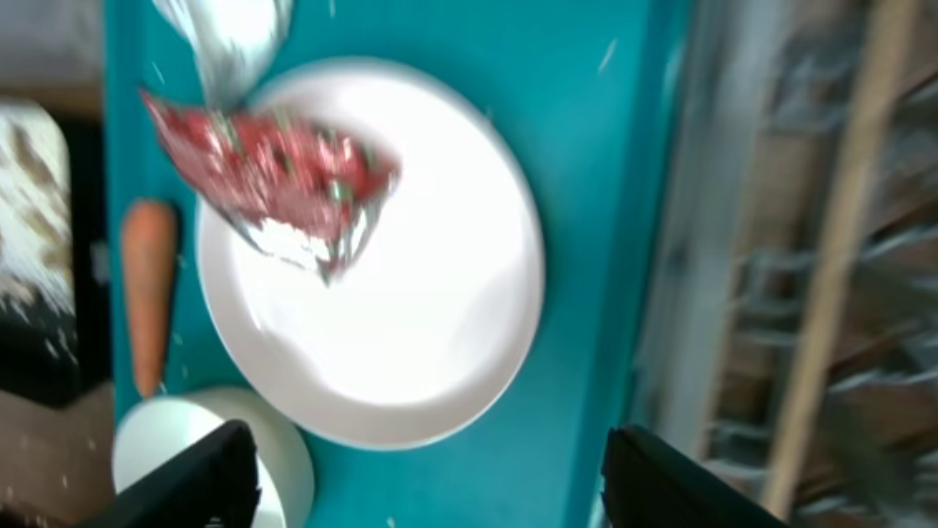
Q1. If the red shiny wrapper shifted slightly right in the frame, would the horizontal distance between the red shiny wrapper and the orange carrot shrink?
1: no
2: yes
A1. 1

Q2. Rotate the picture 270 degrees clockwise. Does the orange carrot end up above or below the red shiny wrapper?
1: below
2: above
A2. 1

